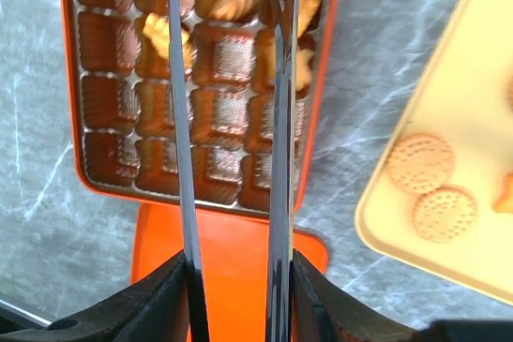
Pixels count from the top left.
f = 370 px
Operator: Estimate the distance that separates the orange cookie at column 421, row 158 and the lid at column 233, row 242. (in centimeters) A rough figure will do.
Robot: 18 cm
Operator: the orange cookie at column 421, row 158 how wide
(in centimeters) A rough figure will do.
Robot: 5 cm
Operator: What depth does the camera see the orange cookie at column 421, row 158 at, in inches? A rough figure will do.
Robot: 11 in
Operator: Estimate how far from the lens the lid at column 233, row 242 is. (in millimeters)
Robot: 355 mm
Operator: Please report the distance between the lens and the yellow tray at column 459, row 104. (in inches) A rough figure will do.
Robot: 11 in
